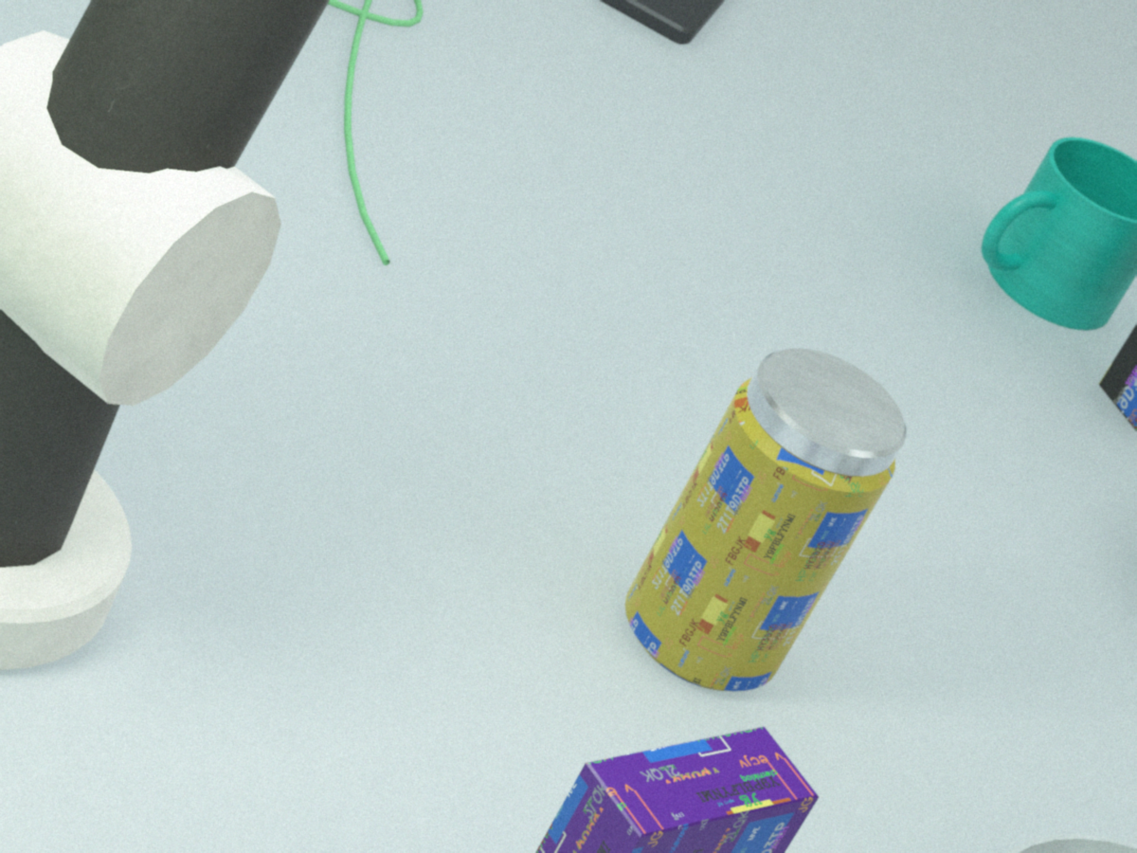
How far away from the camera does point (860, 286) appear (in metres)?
1.861

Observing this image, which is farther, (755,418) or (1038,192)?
(1038,192)

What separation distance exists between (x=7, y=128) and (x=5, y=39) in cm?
48.8

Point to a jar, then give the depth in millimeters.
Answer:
(766, 519), 1452 millimeters

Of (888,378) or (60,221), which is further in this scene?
(888,378)

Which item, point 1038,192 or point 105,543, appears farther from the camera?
point 1038,192

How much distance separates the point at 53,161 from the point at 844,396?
1.335 ft

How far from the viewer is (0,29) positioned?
171.4cm

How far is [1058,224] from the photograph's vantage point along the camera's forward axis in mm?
1887

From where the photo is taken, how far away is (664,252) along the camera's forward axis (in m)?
1.805

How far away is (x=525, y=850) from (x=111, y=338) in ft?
1.012

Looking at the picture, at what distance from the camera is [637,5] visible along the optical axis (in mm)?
1997

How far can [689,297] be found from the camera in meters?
1.779

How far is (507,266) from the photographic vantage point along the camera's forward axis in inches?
68.11

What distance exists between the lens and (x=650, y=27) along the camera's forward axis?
2.001 meters

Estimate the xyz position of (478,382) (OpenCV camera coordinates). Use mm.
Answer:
(-45, -22, 1637)

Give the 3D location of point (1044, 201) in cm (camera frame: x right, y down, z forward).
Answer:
(27.7, -13.1, 187.7)

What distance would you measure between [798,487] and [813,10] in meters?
0.738
